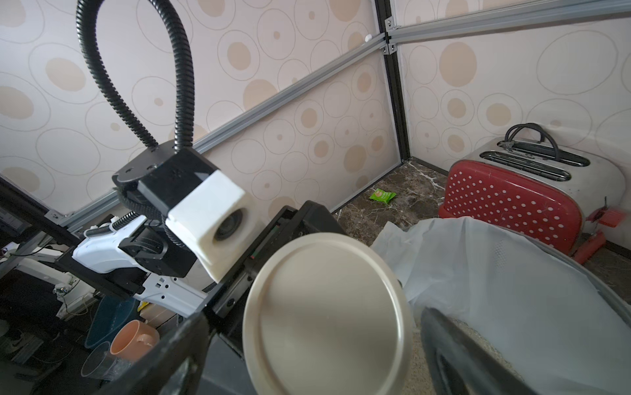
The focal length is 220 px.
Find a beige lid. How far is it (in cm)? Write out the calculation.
Location: (327, 320)
Opposite edges: (244, 314), (410, 314)
Apparent size = 410 - 244 = 166 px
Real size ≈ 8.1 cm
Depth = focal length × real size / apparent size = 220 × 8.1 / 166 = 10.7 cm
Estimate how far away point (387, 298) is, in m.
0.112
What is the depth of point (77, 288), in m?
1.011
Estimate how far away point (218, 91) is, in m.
0.576
